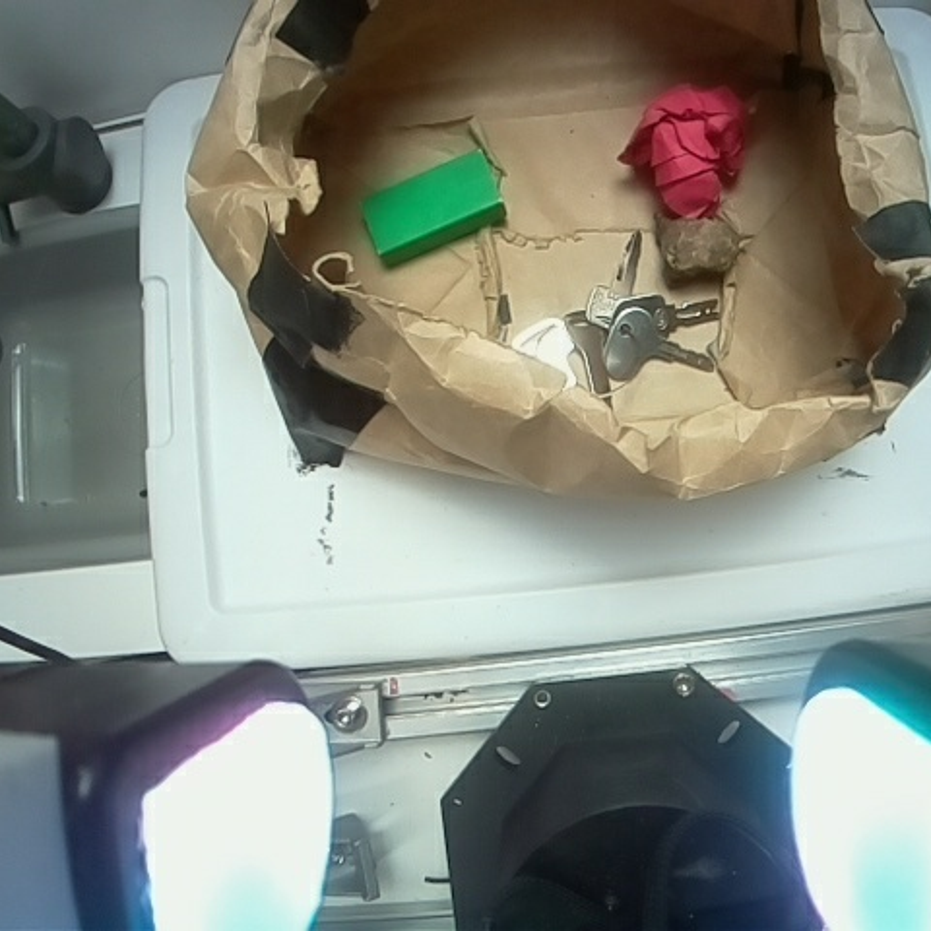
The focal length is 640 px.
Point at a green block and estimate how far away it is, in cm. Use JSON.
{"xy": [431, 208], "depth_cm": 28.8}
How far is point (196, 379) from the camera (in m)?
0.294
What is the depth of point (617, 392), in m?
0.294
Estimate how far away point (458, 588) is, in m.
0.285
